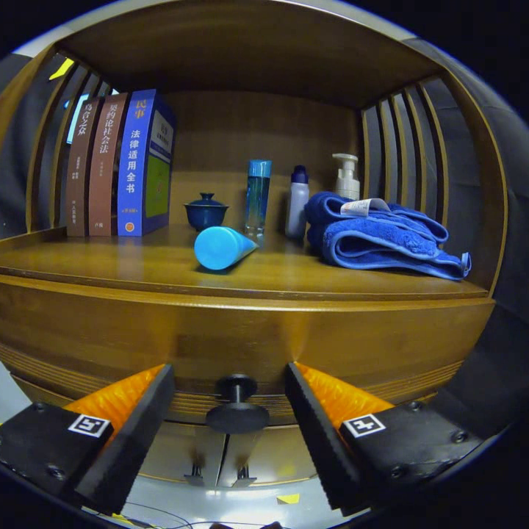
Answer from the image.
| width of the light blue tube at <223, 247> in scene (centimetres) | 4 |
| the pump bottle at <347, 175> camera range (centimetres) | 36 |
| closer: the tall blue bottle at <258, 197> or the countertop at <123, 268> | countertop |
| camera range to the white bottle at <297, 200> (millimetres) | 363 |
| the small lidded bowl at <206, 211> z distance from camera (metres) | 0.36 |
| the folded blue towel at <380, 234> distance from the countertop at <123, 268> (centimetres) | 22 |
